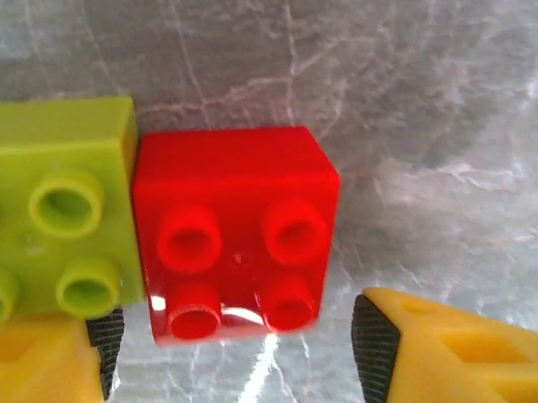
As seen in this image, should the gripper go up or down to move toward the loose green brick at x=20, y=207?
up
Given that the loose red brick at x=235, y=227 won't move, must the loose green brick at x=20, y=207 go left or right to reach it?
right
If the gripper has to reach the loose red brick at x=235, y=227, which way should it move vertically in the image, up or down?
up
